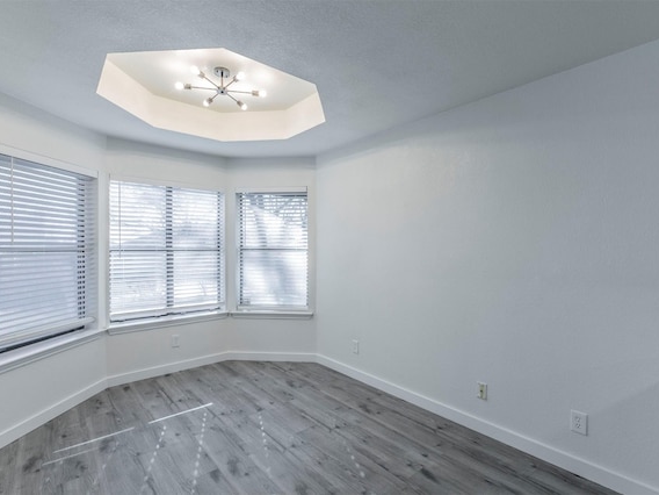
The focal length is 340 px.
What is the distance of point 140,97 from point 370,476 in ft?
11.0

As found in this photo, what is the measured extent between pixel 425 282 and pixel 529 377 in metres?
1.01

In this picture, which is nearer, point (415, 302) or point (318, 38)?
point (318, 38)

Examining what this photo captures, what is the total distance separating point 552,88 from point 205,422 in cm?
346

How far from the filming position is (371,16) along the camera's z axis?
1.63 metres

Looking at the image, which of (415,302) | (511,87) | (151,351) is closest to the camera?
(511,87)

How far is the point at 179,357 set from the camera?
380 centimetres

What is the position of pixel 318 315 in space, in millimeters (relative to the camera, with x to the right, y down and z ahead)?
(-132, 808, 4047)

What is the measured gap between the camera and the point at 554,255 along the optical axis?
2.20 meters

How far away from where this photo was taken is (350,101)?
2592 mm

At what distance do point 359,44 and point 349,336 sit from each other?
109 inches

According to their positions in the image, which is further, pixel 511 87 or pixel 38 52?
pixel 511 87

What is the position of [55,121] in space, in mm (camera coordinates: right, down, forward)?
(-2253, -1033, 2790)

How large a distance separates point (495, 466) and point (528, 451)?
0.99 ft

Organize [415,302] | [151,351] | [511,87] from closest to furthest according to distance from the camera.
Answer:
[511,87], [415,302], [151,351]

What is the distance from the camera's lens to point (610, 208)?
197 centimetres

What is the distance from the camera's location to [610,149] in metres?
1.97

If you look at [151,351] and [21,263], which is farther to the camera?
[151,351]

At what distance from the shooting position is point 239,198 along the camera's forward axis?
4.18m

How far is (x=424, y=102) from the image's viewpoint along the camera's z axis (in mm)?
2617

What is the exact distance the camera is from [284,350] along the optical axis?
13.5 ft

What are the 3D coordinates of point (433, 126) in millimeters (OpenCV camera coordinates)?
(875, -1022, 2867)

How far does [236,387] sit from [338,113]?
2.73 metres
